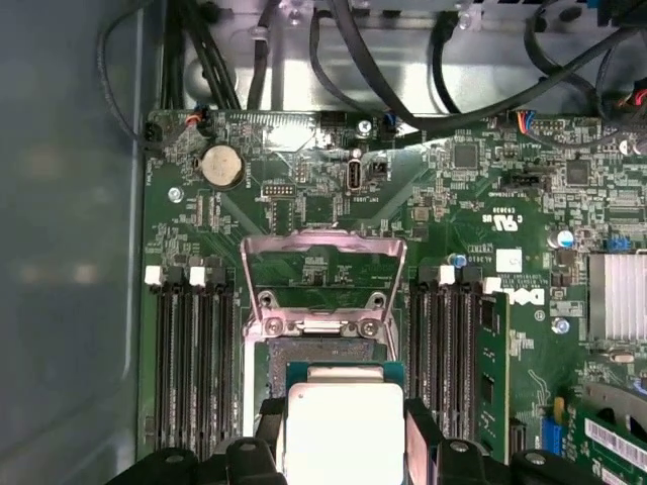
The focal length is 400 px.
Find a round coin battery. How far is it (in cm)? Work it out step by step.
Location: (222, 165)
Edge pixels: (205, 149), (238, 182)
Apparent span = √((238 − 205)² + (182 − 149)²) = 47 px
Actual span ≈ 2.3 cm
Depth = focal length × actual span / apparent span = 400 × 2.3 / 47 = 19.6 cm
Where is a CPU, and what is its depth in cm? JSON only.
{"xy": [345, 434], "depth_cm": 14.3}
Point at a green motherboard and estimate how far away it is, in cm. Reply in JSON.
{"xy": [455, 201], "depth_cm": 20.3}
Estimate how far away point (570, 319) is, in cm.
20.1
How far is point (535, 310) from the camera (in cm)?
20.1
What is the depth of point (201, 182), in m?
0.202
